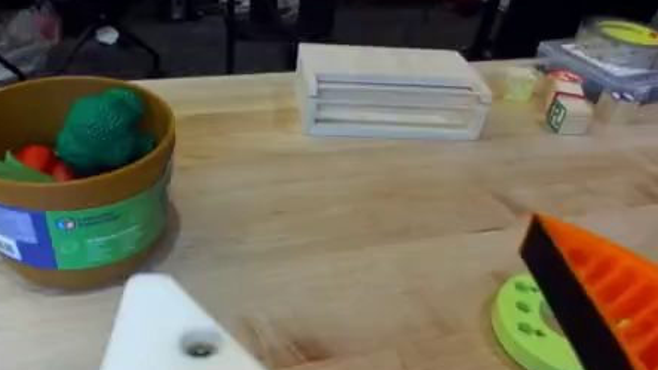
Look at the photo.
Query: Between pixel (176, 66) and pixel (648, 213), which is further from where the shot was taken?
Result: pixel (176, 66)
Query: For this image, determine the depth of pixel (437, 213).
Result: 47.6 centimeters
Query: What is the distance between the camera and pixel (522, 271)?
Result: 43.0 centimeters
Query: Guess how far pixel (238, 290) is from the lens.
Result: 37.2 centimeters
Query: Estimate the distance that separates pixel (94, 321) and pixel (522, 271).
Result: 31.5 centimeters
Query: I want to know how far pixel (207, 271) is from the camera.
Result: 38.3 centimeters
